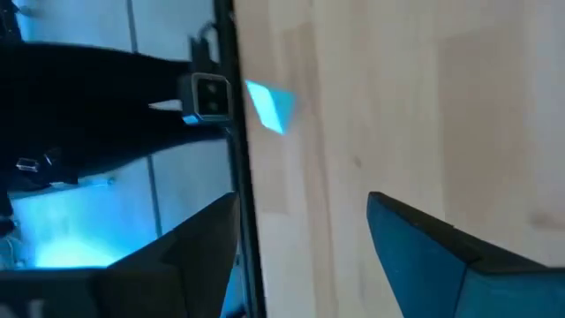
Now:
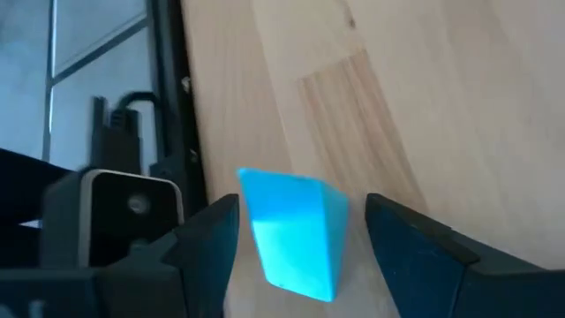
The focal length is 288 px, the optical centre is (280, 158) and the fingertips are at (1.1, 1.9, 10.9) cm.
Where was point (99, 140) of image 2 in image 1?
[195, 57]
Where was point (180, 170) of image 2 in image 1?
[229, 70]
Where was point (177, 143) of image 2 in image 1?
[227, 54]
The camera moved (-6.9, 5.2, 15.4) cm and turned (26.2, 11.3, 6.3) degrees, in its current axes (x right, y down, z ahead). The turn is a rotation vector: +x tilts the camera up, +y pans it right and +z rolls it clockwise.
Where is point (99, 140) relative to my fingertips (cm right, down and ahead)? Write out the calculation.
Match in image 1: (195, 57)
Lens distortion: small
Corrected for the turn = (195, 57) rotated by (-26.2, -11.3, -6.3) degrees = (130, 204)
Shift in y = 204 − 140 = 64 px
Pixels from centre = 204 − 158 = 46 px
Depth = (focal length × move down − pixels from centre × move ahead) ÷ shift = (288 × 5.2 − 46 × 15.4) ÷ 64 = (1497.6 − 708.4) ÷ 64 = 789.2 ÷ 64 = 12.3 cm
Right of the camera = (x − centre x) × depth ÷ focal length = (99 − 280) × 12.3 ÷ 288 = -7.7 cm
Down from the camera = (y − centre y) × depth ÷ focal length = (140 − 158) × 12.3 ÷ 288 = -0.8 cm
From the fingertips = (right, down, depth) − fingertips = (-7.7, -0.8, 12.3) − (1.1, 1.9, 10.9) = (-8.8, -2.7, 1.4) cm
Would the fingertips close on that exact spot? no
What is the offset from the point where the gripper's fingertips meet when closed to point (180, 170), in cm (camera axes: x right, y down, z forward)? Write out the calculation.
Match in image 1: (229, 70)
Lens distortion: small
Corrected for the turn = (229, 70) rotated by (-26.2, -11.3, -6.3) degrees = (167, 213)
Shift in y = 213 − 170 = 43 px
Pixels from centre = 213 − 158 = 55 px
Depth = (focal length × move down − pixels from centre × move ahead) ÷ shift = (288 × 5.2 − 55 × 15.4) ÷ 43 = (1497.6 − 847) ÷ 43 = 650.6 ÷ 43 = 15.1 cm
Right of the camera = (x − centre x) × depth ÷ focal length = (180 − 280) × 15.1 ÷ 288 = -5.2 cm
Down from the camera = (y − centre y) × depth ÷ focal length = (170 − 158) × 15.1 ÷ 288 = 0.6 cm
From the fingertips = (right, down, depth) − fingertips = (-5.2, 0.6, 15.1) − (1.1, 1.9, 10.9) = (-6.3, -1.3, 4.2) cm
Would the fingertips close on that exact spot? no
